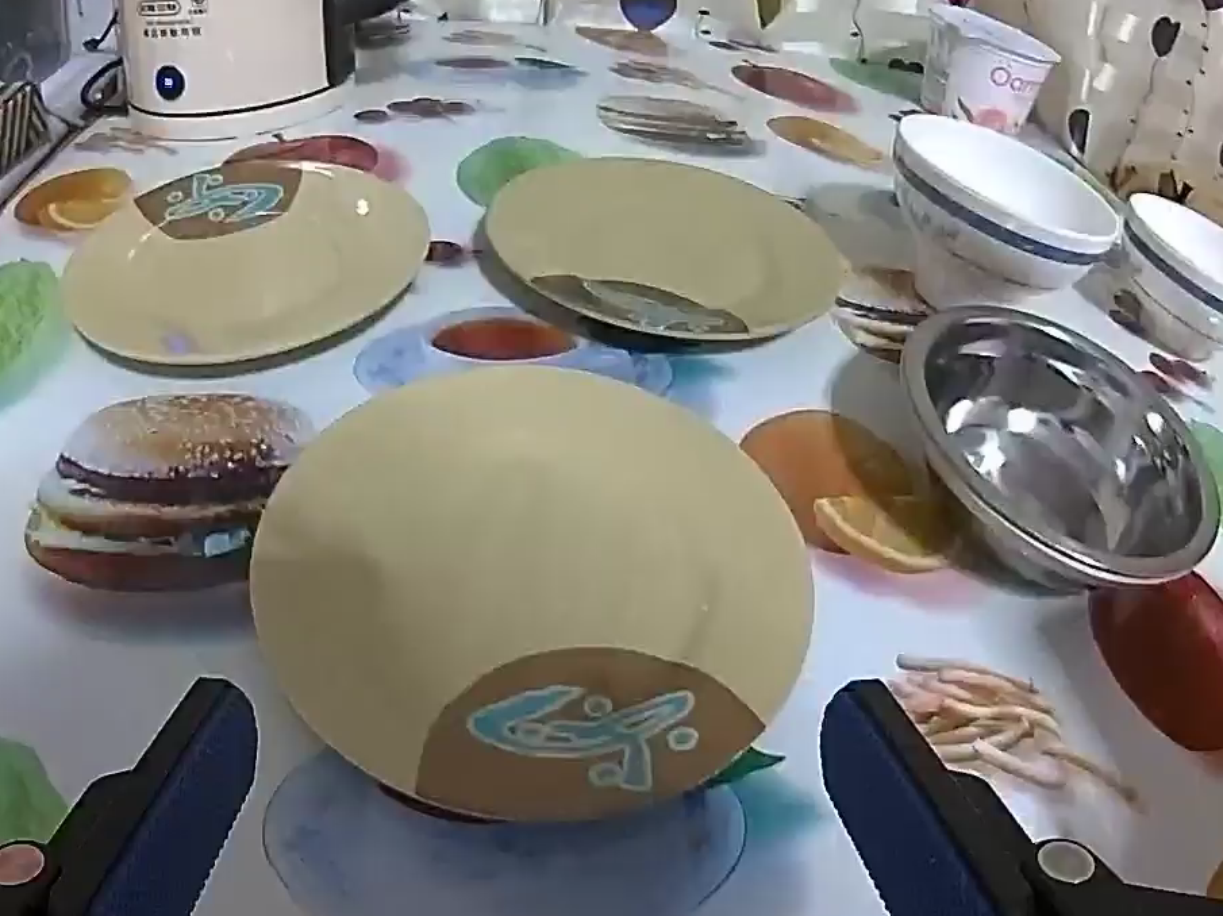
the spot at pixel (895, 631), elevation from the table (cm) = 0
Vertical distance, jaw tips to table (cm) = 7
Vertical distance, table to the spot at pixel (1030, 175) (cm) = 6
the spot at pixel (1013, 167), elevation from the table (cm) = 6
